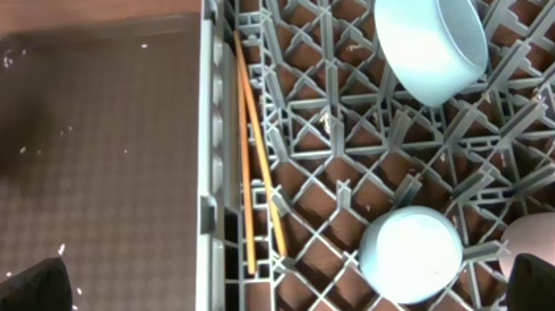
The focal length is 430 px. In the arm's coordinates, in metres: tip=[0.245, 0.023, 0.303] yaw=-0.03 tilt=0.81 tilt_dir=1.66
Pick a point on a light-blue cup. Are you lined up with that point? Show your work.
Light-blue cup: pixel (413, 249)
Spot straight below the gripper: (331, 301)
Gap right in the picture ≈ 0.059 m
Gap up in the picture ≈ 0.033 m
Picture right, in the arm's axes = (cos(yaw), sin(yaw)) = (cos(-0.03), sin(-0.03)) = (1.000, -0.030)
Picture up, in the arm's axes = (-sin(yaw), cos(yaw)) = (0.030, 1.000)
Move = gap right · picture right + gap up · picture up = 0.059 · (1.000, -0.030) + 0.033 · (0.030, 1.000) = (0.060, 0.031) m
New position = tip + move = (0.245, 0.023) + (0.060, 0.031) = (0.305, 0.054) m
Length of the move = √(0.060² + 0.031²) = 0.068 m
Lined up (within 0.02 m)? 0.068 ≥ 0.02, so no
